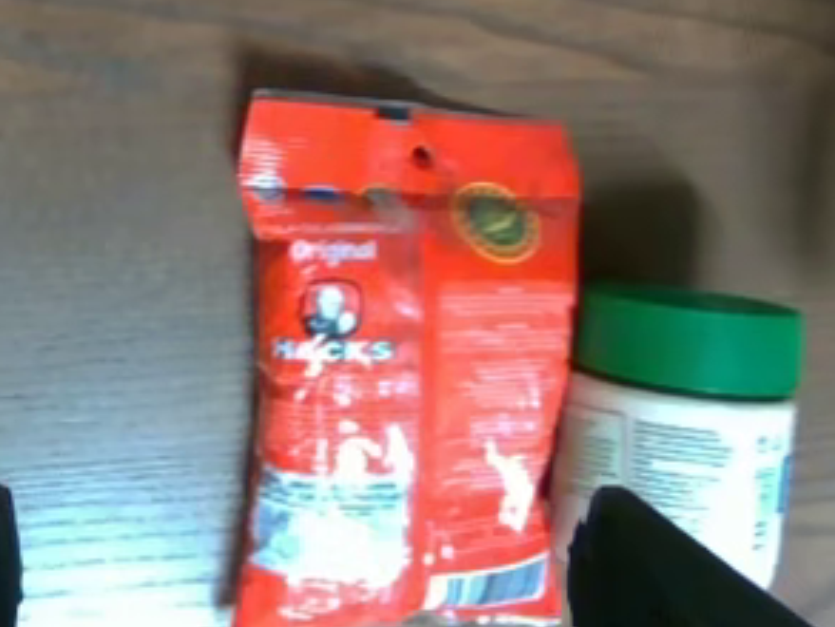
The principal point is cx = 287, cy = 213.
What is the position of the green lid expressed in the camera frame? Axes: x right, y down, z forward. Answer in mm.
(107, 36, 257)
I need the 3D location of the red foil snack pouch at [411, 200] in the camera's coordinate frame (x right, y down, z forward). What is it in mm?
(35, -3, 268)
